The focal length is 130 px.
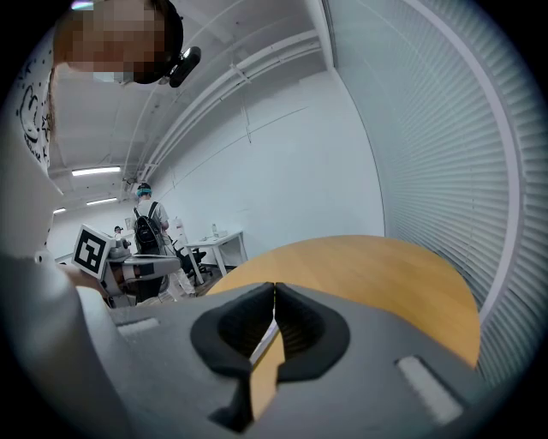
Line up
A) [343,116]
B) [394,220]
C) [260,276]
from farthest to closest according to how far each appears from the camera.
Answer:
[343,116], [394,220], [260,276]

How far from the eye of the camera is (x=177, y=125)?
1.649 meters

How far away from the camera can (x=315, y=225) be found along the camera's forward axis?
63.32 inches

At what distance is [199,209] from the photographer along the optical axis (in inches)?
99.40

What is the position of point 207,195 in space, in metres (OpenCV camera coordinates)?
(-1.316, -0.467, 2.334)

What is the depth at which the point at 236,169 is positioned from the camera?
1942 millimetres

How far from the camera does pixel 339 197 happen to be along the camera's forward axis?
1423 millimetres

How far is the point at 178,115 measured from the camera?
2.020 metres

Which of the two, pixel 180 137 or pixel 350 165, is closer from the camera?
pixel 350 165

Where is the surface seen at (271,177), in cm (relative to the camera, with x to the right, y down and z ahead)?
(-5.7, -57.8, 173.4)

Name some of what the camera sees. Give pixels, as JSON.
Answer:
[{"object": "backpack", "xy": [147, 225]}]

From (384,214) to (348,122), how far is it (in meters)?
1.129

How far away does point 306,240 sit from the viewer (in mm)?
944

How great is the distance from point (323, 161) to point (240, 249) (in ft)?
6.149

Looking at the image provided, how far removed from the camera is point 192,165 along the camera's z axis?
2.414 meters

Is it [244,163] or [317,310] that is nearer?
[317,310]

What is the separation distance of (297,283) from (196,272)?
2.264 metres

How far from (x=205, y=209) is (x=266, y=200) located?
1413 millimetres
